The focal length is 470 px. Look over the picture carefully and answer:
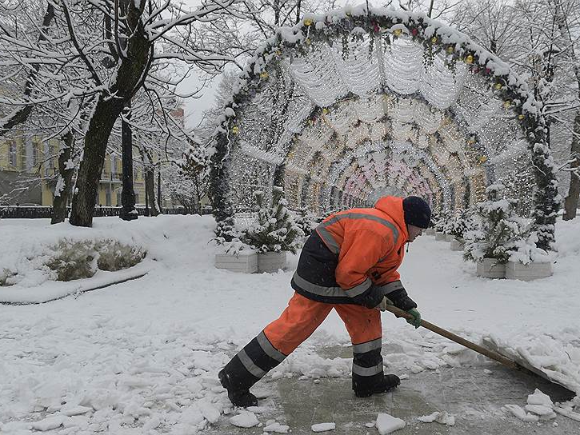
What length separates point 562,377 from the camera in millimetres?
3503

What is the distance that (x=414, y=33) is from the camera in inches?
370

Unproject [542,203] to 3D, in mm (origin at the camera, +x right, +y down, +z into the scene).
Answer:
(5225, -290, 9759)

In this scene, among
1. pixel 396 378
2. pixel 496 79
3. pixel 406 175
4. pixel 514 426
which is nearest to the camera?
pixel 514 426

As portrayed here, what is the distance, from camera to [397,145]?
24367mm

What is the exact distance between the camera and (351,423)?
3.18 meters

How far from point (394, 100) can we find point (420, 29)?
6390mm

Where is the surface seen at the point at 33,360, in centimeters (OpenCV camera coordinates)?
(-236, 132, 435)

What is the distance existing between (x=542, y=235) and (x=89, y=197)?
9295mm

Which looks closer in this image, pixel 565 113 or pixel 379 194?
pixel 565 113

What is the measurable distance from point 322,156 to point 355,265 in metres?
17.5

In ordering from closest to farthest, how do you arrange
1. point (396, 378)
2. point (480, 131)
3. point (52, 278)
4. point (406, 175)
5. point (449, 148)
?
point (396, 378) → point (52, 278) → point (480, 131) → point (449, 148) → point (406, 175)

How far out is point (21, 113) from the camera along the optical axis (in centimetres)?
1314

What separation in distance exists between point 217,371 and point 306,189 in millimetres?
17303

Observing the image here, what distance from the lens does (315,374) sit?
405 centimetres

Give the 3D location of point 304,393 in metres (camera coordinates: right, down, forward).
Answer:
(0.11, 1.37, 3.68)

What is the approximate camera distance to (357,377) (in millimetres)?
3605

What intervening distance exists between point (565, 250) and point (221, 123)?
8312mm

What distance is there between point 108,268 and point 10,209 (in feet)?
73.0

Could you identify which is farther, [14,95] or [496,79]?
[14,95]

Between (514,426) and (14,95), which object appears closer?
(514,426)

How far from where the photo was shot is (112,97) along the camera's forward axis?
930 centimetres

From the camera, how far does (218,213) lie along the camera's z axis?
1080 cm
